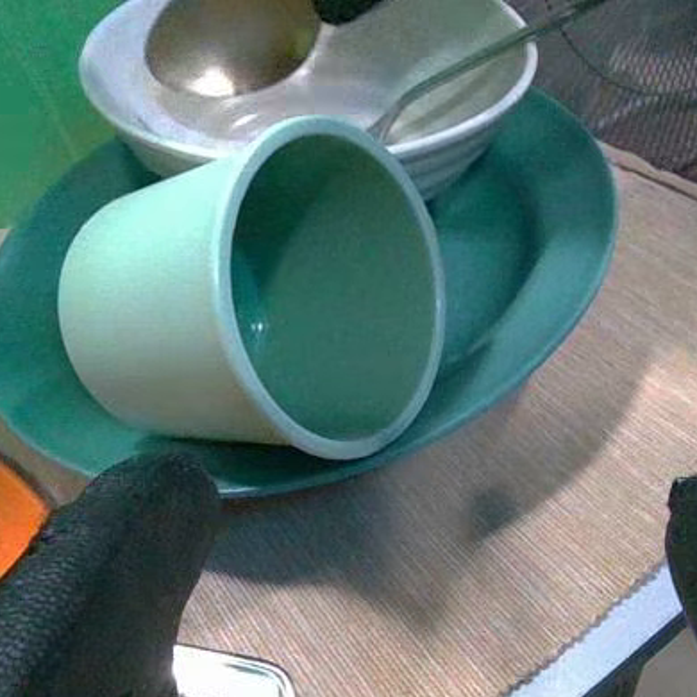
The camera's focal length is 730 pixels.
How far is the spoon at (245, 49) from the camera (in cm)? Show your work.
True size ≈ 6.5 cm
Edges: (145, 49), (310, 49)
Size in the image = 310 - 145 = 165 px
Depth = focal length · true size / size in the image = 730 · 6.5 / 165 = 28.8 cm
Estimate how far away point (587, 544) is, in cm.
19.5
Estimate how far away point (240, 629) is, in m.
0.199
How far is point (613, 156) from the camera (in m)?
0.287
